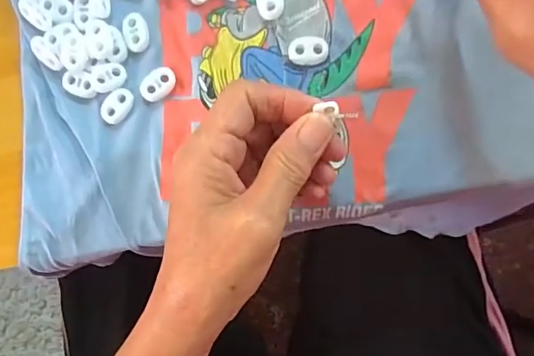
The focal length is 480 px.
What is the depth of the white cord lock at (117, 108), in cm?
29.5
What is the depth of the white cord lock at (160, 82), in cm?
29.2
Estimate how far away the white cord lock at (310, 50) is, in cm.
28.2
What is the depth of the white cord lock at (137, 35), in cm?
29.0
